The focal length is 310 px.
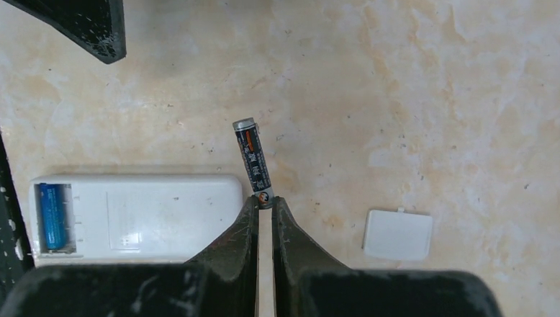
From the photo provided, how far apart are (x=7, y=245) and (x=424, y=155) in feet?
0.961

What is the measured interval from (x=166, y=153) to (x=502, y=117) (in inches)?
9.46

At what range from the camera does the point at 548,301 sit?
0.252 meters

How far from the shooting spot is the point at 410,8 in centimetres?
21.0

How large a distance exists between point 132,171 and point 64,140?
0.047 m

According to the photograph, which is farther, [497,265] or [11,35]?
[497,265]

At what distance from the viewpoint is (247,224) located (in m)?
0.105

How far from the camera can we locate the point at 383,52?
0.696 feet

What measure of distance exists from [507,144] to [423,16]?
0.113 metres

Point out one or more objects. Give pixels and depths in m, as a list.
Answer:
- battery cover [397,235]: 0.226 m
- blue battery [53,217]: 0.193 m
- dark battery [252,155]: 0.137 m

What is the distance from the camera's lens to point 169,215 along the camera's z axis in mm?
194

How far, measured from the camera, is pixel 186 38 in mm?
198

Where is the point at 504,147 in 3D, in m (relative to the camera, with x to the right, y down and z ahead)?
(0.166, -0.008, 0.230)

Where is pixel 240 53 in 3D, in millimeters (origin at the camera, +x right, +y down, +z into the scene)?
(-26, -68, 203)

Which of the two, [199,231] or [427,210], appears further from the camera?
[427,210]

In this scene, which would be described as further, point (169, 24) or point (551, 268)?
point (551, 268)

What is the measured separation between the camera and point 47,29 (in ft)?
0.623

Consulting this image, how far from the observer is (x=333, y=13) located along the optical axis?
0.206 meters
